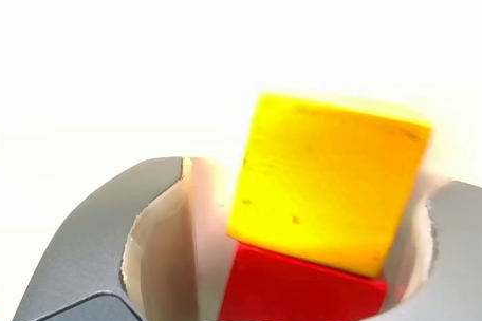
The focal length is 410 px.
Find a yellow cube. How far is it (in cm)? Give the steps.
Pixel: (330, 168)
Endpoints: (245, 154), (408, 198)
Size in pixels = √((408 - 245)² + (198 - 154)²) = 169 px
Physical size ≈ 4.0 cm
Depth = focal length × physical size / size in pixels = 410 × 4.0 / 169 = 9.7 cm
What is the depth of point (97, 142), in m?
0.158
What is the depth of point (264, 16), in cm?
12.9
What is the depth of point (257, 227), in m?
0.109
